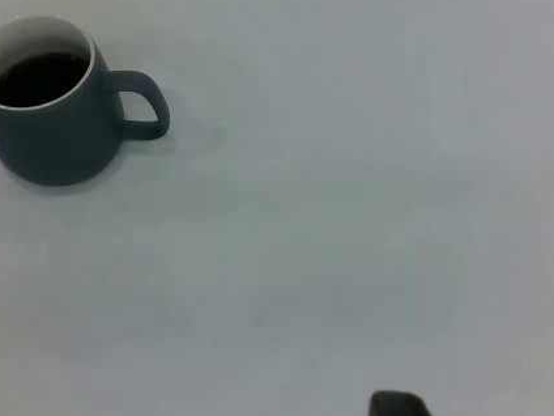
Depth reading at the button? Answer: Not in view
what is distance between the cup at (x=48, y=119) and pixel (x=337, y=368) Answer: Around 23.9 centimeters
is the camera less than 100 centimeters away from pixel (x=464, y=85) Answer: Yep
Is it pixel (x=267, y=288) or pixel (x=224, y=67) that's farther from the camera? Answer: Pixel (x=224, y=67)
